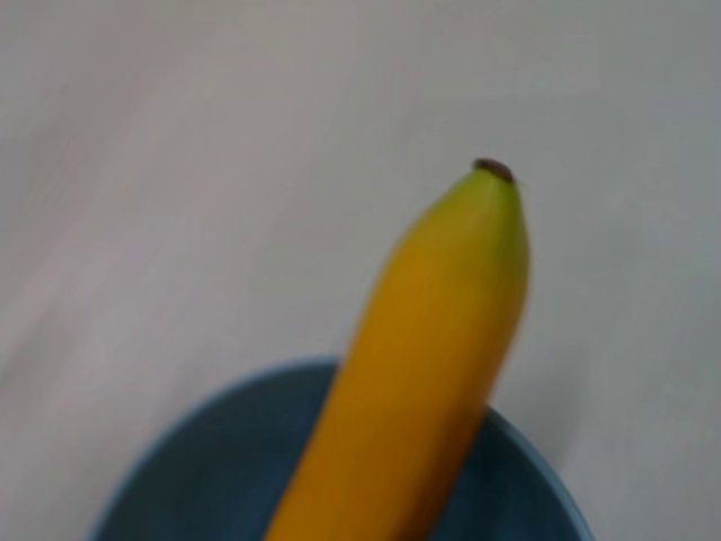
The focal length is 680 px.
distance camera to the point at 596,55 (cm): 33.6
the point at 534,86 range from camera (cm): 33.7
the point at 597,207 observed depth (cm): 29.2
